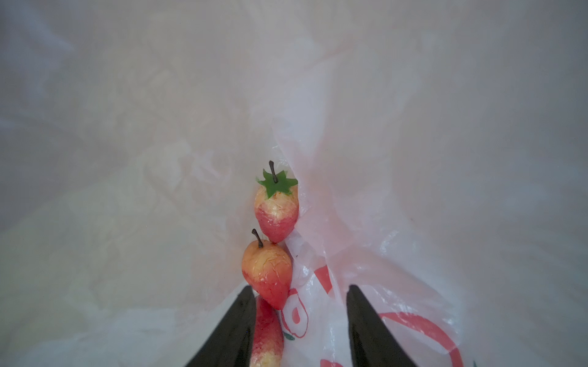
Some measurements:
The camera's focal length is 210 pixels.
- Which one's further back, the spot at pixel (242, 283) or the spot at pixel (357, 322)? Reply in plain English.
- The farther one is the spot at pixel (242, 283).
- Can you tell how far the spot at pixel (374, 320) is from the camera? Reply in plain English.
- Its depth is about 71 millimeters.
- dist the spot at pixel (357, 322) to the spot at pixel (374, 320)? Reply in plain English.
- Close to 8 millimeters.
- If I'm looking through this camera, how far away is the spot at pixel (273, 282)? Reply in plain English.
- Depth: 187 millimeters.
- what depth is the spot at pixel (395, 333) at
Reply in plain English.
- I'd estimate 142 millimeters.
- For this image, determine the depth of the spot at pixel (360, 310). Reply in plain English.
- Approximately 75 millimeters.
